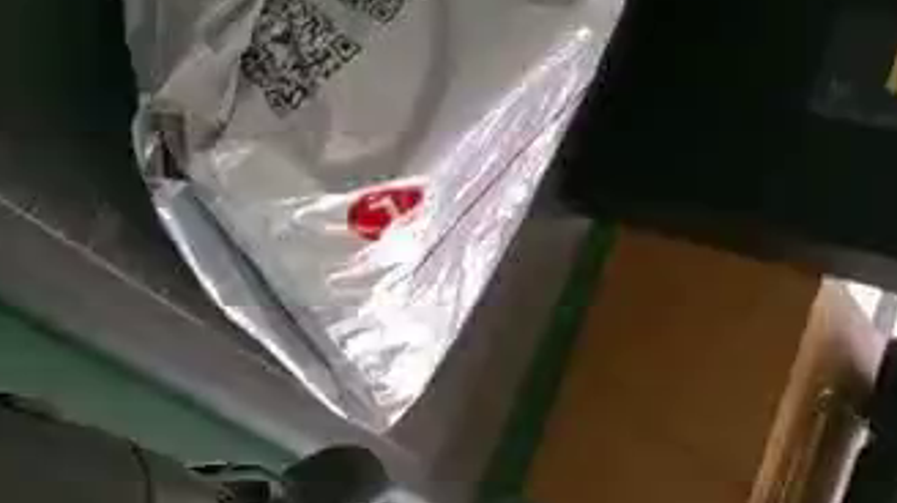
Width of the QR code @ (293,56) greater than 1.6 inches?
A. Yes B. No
B

